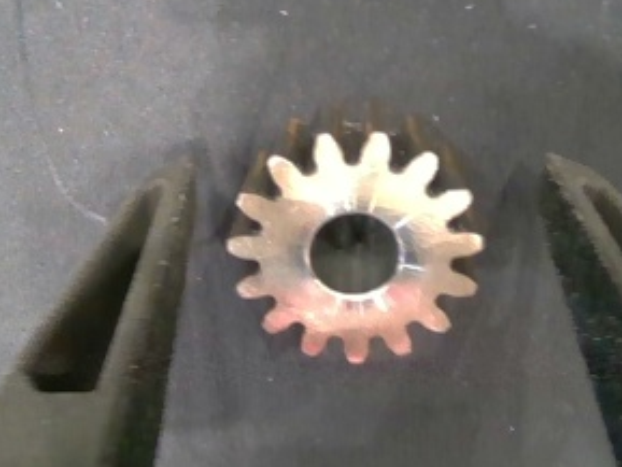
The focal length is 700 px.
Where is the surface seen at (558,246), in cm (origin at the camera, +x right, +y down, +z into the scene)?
(3.9, 0.2, 11.1)

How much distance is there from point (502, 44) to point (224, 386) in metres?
0.093

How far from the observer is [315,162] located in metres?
0.110

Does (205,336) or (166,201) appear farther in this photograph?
(205,336)

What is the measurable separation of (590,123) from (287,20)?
59 millimetres

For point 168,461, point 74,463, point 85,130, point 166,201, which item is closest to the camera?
point 74,463

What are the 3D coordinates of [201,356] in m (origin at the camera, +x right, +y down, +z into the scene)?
(-0.024, 0.027, 0.155)

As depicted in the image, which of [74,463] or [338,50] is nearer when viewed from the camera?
[74,463]

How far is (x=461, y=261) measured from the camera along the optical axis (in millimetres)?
117

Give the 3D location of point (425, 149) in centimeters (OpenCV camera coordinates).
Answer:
(1.8, -1.3, 10.8)

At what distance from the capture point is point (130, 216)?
0.105m

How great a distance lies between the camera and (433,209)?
4.30 inches

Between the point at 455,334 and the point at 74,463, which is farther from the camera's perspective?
the point at 455,334

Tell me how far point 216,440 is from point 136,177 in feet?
0.216

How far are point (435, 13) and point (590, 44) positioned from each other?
2.8 cm

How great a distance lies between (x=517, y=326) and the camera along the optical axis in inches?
5.80

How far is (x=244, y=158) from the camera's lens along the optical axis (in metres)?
0.135

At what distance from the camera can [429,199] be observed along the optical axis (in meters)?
0.109

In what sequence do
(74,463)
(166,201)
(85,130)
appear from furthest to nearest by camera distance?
1. (85,130)
2. (166,201)
3. (74,463)

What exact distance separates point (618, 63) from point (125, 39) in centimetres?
8.9

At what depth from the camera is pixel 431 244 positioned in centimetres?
11.1

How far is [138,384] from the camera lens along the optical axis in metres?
0.081
